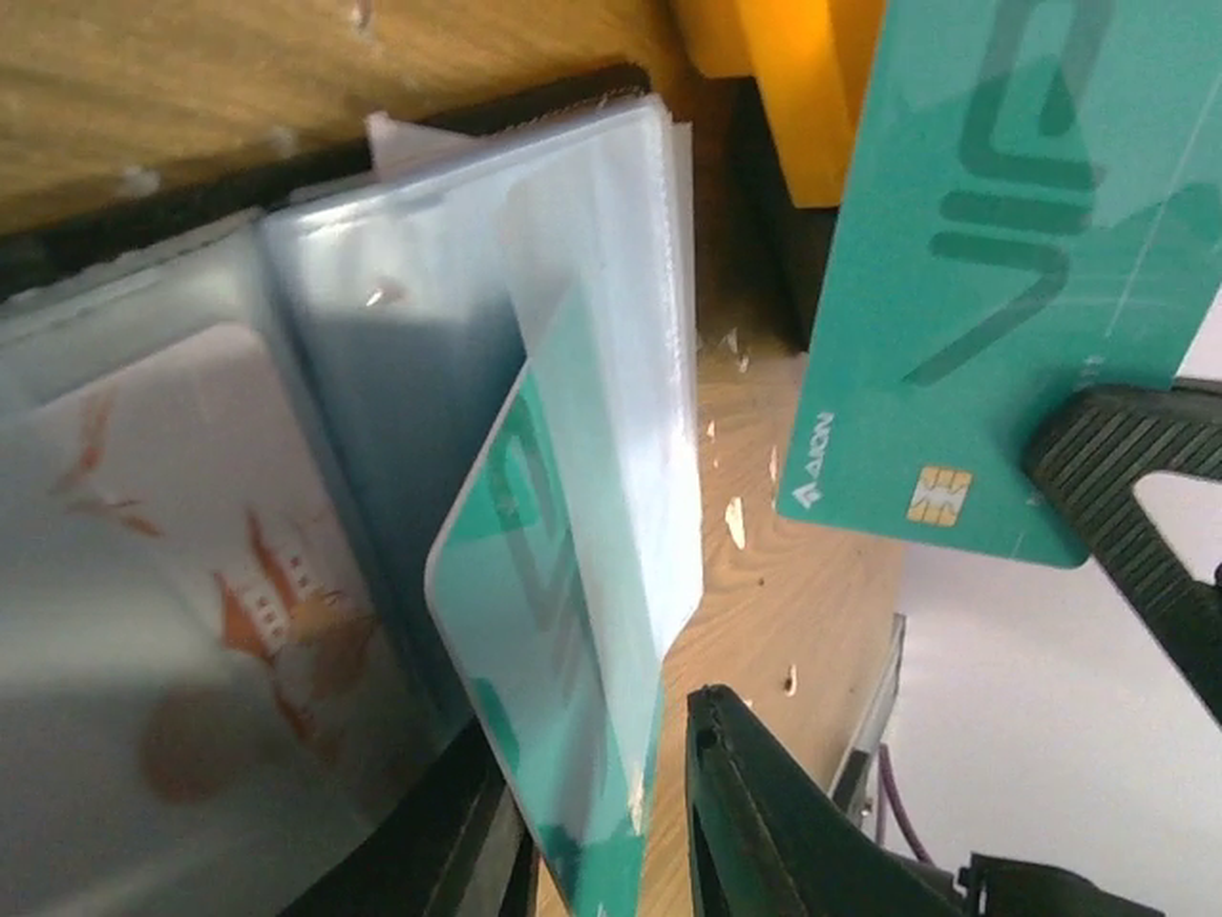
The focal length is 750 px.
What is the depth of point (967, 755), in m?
0.663
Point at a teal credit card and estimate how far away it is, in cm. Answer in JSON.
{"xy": [1028, 247], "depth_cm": 10.7}
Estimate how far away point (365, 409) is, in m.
0.074
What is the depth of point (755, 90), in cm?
16.6
